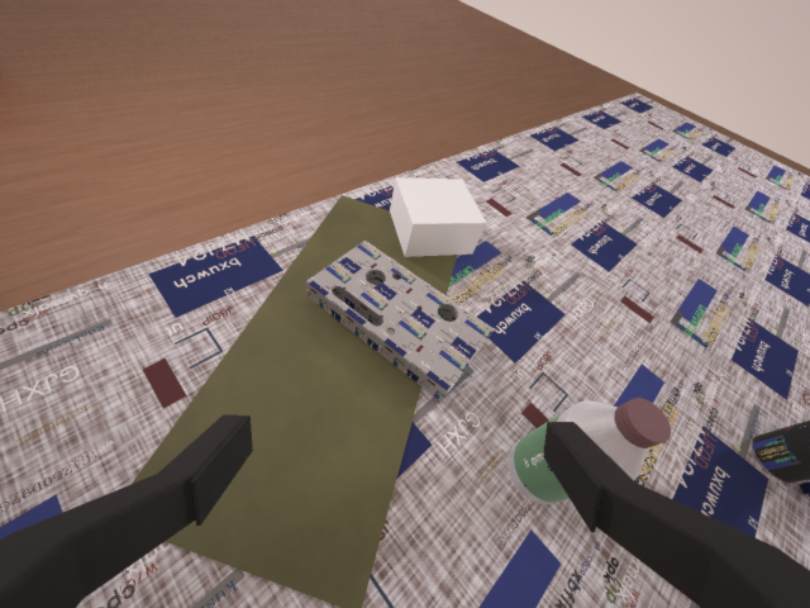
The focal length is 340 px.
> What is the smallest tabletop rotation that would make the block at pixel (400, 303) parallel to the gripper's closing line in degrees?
approx. 36°
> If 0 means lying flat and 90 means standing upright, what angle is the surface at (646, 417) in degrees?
approx. 0°
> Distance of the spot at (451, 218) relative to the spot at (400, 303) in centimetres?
approx. 15.0 centimetres
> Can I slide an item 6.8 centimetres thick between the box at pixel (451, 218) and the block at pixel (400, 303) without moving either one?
no
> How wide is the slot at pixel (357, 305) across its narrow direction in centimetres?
approx. 1.5 centimetres
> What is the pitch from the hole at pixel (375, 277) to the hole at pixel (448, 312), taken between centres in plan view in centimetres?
approx. 10.0 centimetres
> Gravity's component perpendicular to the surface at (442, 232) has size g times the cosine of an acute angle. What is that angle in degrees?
approx. 90°
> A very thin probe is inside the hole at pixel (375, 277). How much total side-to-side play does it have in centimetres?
approx. 2.6 centimetres
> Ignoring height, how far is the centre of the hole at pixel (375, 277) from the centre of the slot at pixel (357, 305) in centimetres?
approx. 5.1 centimetres
